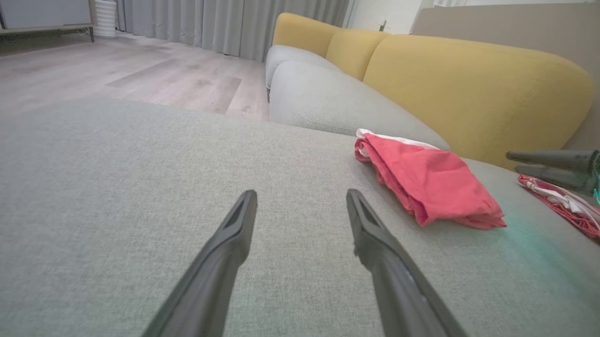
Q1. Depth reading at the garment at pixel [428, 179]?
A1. 27.0 centimeters

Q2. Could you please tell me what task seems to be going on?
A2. The robot seems to be handling or folding red cloth items on a sofa.

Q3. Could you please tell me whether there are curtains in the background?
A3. Yes, there are grey curtains in the background.

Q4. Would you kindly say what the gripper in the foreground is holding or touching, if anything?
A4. The gripper isn't holding anything; its fingers are open and empty.

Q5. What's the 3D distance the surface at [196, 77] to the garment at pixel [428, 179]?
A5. 209.4 centimeters

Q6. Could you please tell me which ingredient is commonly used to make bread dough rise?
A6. Yeast

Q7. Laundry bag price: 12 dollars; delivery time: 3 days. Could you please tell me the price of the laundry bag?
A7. 12 dollars

